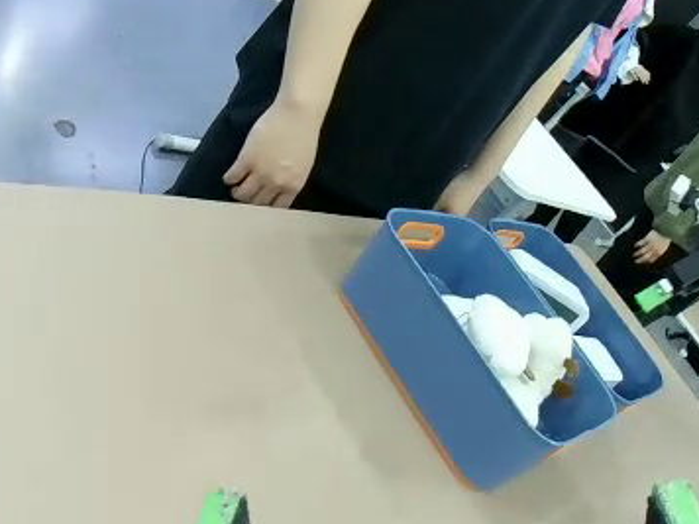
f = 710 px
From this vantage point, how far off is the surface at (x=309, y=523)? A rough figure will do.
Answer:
It's roughly 0.48 m from the lens.
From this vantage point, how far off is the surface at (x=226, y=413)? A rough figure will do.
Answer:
It's roughly 0.51 m from the lens.
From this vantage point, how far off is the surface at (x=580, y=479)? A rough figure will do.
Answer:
It's roughly 0.73 m from the lens.
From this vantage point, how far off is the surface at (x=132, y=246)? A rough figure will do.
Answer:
It's roughly 0.57 m from the lens.
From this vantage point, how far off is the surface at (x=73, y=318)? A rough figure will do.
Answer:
It's roughly 0.48 m from the lens.
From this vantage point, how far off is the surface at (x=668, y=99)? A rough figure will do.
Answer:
It's roughly 3.13 m from the lens.
